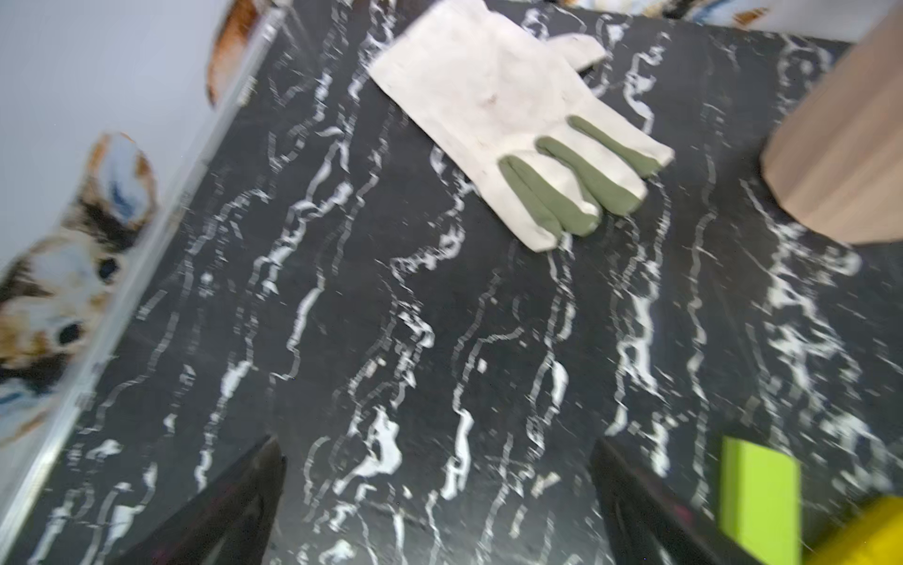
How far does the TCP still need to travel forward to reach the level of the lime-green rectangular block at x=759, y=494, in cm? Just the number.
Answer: 4.8
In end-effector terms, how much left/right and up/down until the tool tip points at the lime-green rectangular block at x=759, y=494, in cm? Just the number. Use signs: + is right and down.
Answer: 18.5, 10.1
